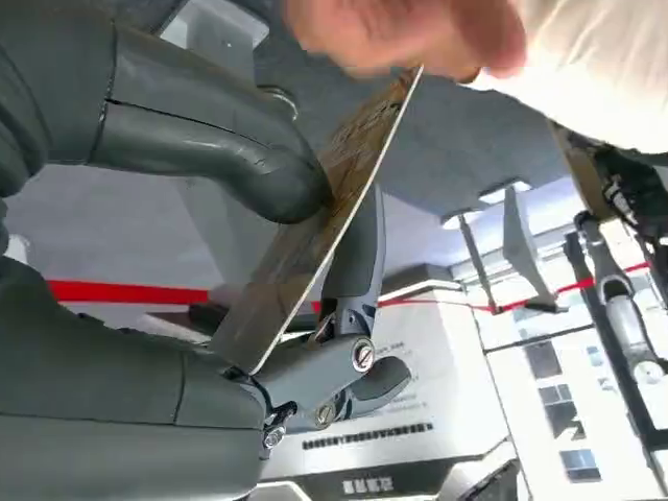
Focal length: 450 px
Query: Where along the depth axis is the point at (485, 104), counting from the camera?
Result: 2.33 meters
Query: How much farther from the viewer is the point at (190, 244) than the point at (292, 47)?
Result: 1.54 meters
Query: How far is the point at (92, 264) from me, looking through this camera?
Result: 3.00 meters
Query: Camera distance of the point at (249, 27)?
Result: 1.43 meters
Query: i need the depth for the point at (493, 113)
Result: 2.43 meters
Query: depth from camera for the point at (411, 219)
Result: 3.79 meters
